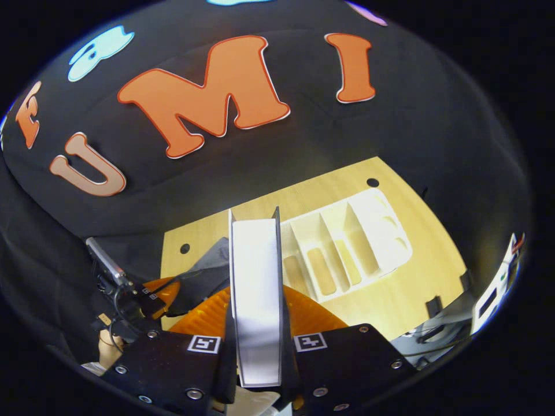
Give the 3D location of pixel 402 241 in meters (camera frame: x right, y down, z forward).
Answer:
(0.321, 0.090, 0.385)

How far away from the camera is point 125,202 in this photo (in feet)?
1.670

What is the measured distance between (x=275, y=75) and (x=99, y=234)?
41.06 inches

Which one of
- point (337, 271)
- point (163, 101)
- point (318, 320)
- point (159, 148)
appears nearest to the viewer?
point (318, 320)

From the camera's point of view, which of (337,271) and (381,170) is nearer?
(337,271)

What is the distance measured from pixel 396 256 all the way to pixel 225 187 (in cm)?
60.8

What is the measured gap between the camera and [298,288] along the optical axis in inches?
20.26

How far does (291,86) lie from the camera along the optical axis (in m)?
0.359

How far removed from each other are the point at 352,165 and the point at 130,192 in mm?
927

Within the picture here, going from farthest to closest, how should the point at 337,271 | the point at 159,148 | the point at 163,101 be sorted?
the point at 337,271
the point at 159,148
the point at 163,101

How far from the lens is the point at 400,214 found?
59.5 centimetres

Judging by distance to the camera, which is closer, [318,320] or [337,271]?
[318,320]

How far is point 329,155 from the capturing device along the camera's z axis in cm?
67.7

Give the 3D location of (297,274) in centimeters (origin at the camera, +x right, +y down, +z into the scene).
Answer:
(6.7, 23.2, 54.2)

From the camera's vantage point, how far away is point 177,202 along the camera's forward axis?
24.84 inches

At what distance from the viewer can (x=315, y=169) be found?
73.9cm

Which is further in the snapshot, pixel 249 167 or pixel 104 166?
pixel 249 167

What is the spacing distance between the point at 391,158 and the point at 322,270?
2.382 feet

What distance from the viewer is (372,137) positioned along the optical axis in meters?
0.633

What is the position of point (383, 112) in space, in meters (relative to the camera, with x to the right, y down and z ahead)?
(0.390, -0.377, 0.493)

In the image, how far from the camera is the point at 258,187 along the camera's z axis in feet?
2.397

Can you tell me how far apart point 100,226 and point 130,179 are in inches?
15.97

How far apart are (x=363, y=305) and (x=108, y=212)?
98.7cm
